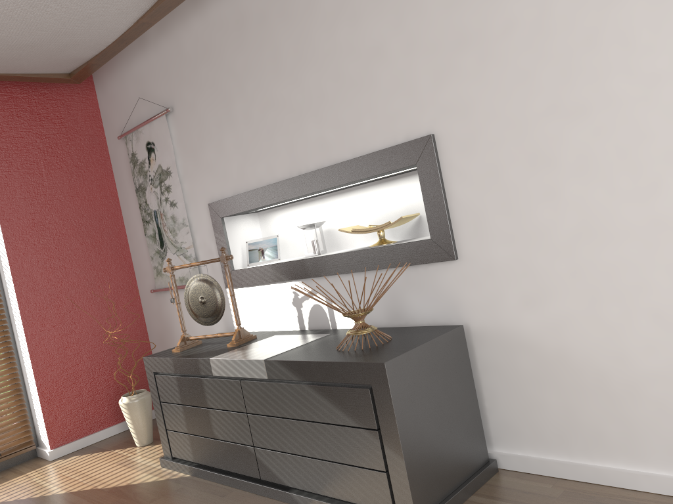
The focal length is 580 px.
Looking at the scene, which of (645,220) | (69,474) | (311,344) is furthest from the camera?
(69,474)

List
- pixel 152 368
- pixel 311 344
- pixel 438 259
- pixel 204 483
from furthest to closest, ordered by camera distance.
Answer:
pixel 152 368
pixel 204 483
pixel 311 344
pixel 438 259

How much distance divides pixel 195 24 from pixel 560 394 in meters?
2.65

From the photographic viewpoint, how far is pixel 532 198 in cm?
209

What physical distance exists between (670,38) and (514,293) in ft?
3.18

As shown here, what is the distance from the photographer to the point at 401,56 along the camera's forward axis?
2.36m

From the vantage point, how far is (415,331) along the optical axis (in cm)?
236

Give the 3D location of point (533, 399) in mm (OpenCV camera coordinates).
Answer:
(749, 562, 2212)

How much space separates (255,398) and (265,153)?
1.26m

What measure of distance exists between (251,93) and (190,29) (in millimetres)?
631

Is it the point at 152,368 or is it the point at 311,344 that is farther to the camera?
the point at 152,368

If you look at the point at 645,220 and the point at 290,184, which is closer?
the point at 645,220

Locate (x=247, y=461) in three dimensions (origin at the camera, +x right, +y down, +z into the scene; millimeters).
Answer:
(-398, 938, 2605)

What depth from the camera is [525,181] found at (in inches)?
82.3

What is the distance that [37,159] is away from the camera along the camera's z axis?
3.83 m

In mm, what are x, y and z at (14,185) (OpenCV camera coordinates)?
(-2051, -424, 3707)

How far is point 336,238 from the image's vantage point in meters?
3.13

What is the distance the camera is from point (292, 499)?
94.0 inches

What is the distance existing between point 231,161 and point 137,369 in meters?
1.83

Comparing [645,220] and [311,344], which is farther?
[311,344]

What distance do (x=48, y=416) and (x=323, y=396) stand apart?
2387mm

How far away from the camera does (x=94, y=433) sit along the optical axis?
387 cm

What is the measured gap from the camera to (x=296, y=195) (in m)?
2.89
